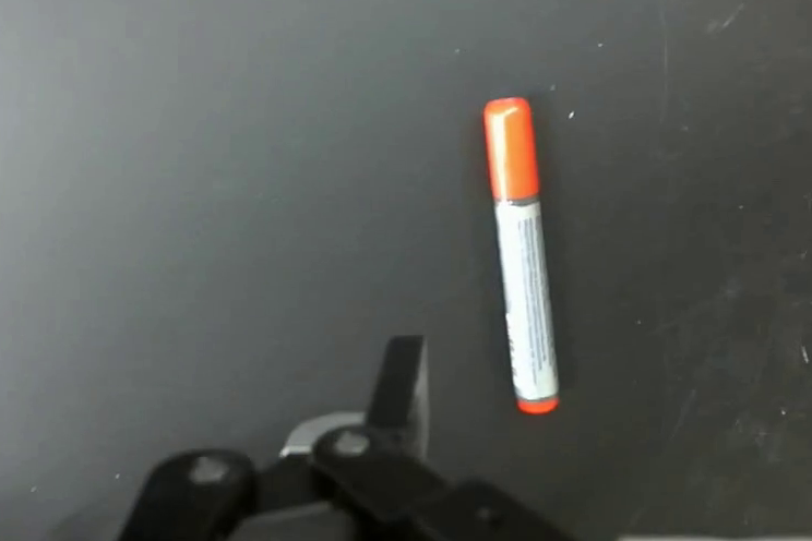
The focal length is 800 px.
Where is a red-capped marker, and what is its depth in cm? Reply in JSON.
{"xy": [509, 111], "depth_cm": 30.0}
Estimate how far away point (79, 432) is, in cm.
32.5
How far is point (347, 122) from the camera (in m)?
0.305
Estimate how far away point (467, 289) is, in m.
0.333
